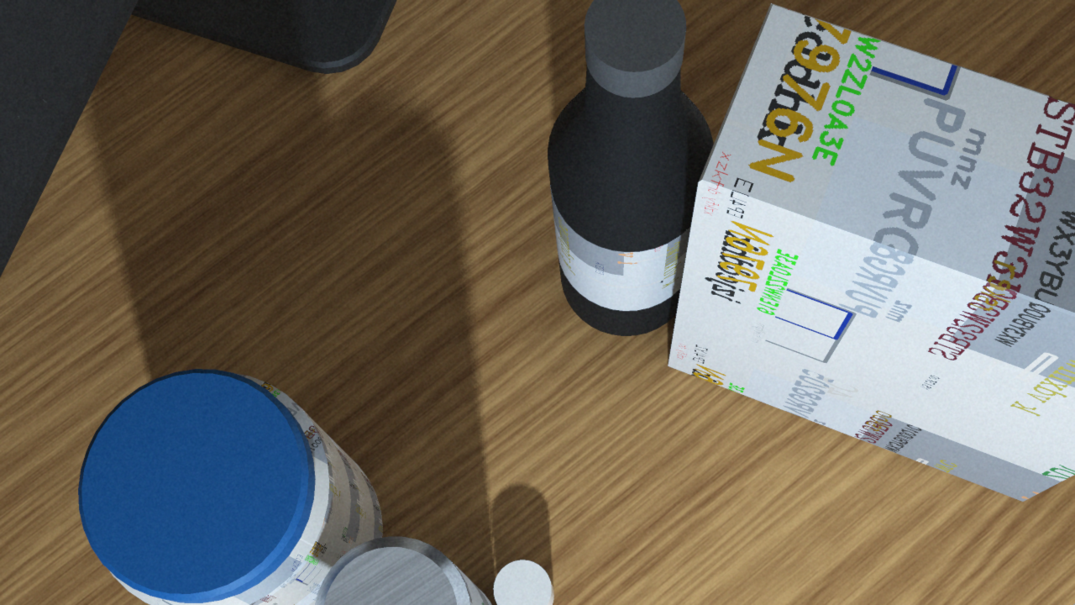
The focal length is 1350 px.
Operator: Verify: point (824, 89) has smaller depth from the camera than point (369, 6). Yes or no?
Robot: Yes
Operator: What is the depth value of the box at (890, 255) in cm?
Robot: 39.0 cm
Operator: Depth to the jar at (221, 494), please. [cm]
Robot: 45.2 cm
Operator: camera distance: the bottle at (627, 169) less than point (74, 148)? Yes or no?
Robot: Yes
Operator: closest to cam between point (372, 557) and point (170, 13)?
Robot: Point (372, 557)
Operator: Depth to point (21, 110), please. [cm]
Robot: 52.6 cm
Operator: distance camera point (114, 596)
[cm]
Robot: 58.6 cm
